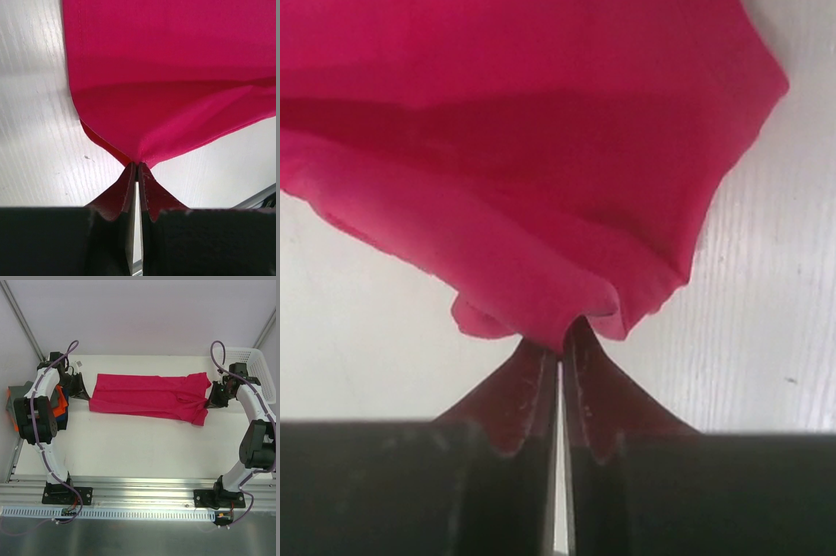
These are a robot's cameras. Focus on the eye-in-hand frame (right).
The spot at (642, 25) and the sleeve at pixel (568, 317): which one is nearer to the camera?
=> the sleeve at pixel (568, 317)
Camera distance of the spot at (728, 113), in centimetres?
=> 20.8 centimetres
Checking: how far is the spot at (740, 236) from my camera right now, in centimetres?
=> 23.7 centimetres
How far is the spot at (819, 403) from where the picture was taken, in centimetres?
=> 25.9 centimetres
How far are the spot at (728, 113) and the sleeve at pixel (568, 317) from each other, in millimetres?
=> 114 millimetres
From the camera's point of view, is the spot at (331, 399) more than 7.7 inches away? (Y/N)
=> Y
